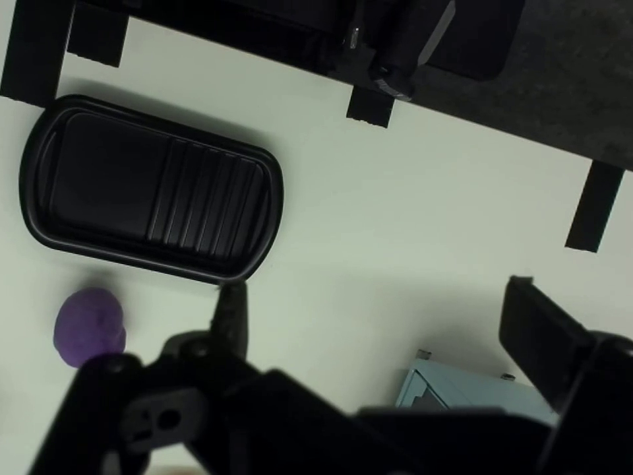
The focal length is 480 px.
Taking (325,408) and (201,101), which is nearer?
(325,408)

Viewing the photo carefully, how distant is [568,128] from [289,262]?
1.223 m

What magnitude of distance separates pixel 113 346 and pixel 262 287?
6.79 inches

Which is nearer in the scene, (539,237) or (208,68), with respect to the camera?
(208,68)

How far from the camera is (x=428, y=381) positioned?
55.0 cm

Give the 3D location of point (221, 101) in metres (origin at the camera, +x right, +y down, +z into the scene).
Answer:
(-0.098, -0.141, 0.495)

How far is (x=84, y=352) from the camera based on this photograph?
1.474 feet

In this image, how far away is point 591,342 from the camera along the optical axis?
0.129 m

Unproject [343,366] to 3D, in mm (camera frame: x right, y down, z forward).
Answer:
(32, 160, 604)

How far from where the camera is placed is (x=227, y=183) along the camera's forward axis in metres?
0.507

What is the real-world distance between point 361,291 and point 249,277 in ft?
0.449

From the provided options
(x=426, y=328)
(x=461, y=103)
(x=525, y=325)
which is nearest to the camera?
(x=525, y=325)

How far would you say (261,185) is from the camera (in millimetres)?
513

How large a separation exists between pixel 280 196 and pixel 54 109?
9.12 inches

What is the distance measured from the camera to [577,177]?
2.028 feet

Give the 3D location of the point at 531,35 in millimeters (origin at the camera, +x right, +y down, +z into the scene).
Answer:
(581, -547, 1365)

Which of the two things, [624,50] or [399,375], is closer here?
[399,375]

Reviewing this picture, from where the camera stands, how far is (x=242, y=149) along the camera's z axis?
0.485m

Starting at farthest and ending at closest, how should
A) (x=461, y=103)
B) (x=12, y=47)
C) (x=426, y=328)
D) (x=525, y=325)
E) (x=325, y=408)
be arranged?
(x=461, y=103), (x=426, y=328), (x=12, y=47), (x=525, y=325), (x=325, y=408)

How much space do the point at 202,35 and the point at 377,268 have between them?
0.320 m

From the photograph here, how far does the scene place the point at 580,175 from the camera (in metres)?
0.618

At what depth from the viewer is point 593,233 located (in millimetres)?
643

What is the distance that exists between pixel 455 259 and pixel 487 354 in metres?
0.144
